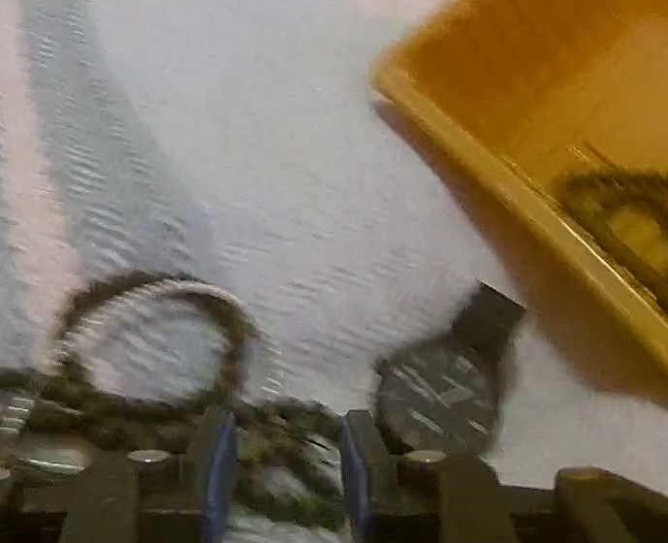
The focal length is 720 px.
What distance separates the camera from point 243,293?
0.831 feet

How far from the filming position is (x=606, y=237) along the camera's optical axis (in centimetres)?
30.2

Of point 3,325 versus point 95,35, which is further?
point 95,35

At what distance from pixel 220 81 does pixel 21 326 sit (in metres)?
0.20

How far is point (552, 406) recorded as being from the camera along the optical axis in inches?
9.24

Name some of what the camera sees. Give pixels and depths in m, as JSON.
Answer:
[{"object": "dark watch", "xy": [441, 392], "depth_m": 0.230}]

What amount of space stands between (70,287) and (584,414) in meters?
0.18

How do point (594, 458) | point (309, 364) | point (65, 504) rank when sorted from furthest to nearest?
point (309, 364), point (594, 458), point (65, 504)

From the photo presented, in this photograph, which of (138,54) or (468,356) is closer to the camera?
(468,356)

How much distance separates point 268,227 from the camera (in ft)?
0.91

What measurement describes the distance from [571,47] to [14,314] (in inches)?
11.80

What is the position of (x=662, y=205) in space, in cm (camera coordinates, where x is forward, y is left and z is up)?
(30.5, -14.9, 2.9)

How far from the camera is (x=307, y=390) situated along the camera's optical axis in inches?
9.16

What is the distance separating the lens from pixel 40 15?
0.47 m

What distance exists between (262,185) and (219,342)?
0.270 feet

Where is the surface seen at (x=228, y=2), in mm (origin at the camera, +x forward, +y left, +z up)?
(493, 75, 194)

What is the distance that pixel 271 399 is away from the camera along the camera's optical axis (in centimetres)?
22.7

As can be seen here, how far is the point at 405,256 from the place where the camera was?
277 mm
